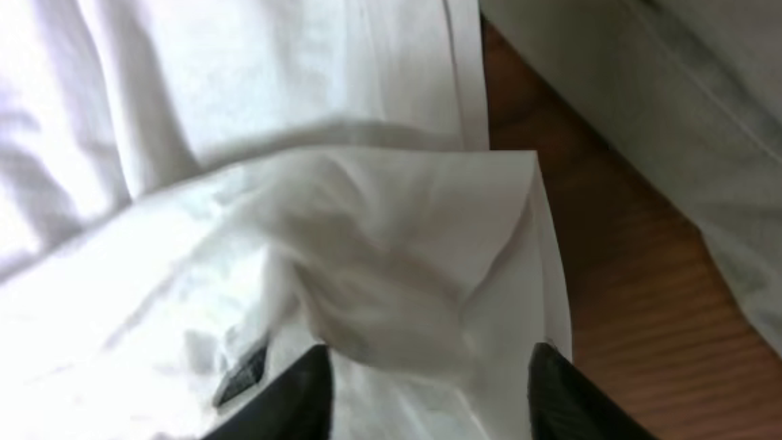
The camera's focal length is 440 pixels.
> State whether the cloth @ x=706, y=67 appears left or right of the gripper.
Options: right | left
right
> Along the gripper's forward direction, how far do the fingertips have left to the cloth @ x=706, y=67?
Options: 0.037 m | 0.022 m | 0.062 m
0.062 m
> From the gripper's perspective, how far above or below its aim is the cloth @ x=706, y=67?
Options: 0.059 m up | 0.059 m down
0.059 m up
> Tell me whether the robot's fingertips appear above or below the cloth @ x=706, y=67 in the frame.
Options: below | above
below
